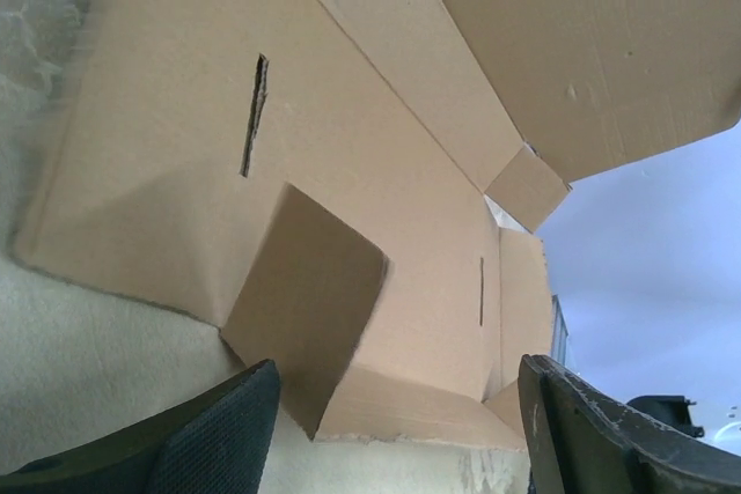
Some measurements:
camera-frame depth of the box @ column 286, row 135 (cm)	23
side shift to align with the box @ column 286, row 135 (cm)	left 6
